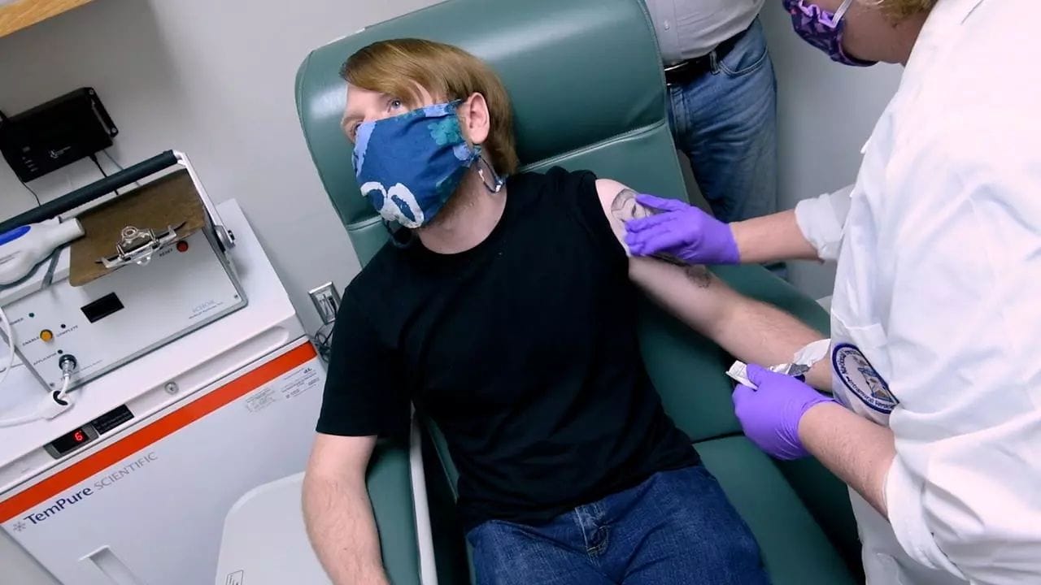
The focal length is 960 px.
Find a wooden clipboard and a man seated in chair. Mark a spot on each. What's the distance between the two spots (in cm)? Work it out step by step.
Wooden clipboard: at (137, 214), depth: about 145.9 cm
Man seated in chair: at (516, 348), depth: about 129.6 cm
Difference across the image: about 60.5 cm
Depth difference = 145.9 - 129.6 = 16.3 cm
Straight-line distance = sqrt(difference across the image^2 + depth difference^2) = sqrt(60.5^2 + 16.3^2) = 62.7 cm
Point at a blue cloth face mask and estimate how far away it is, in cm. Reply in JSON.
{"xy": [412, 162], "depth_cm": 119.9}
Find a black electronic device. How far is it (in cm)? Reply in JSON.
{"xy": [88, 432], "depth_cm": 144.7}
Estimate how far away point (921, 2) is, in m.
0.950
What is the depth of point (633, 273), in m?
1.352
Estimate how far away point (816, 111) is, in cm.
180.2
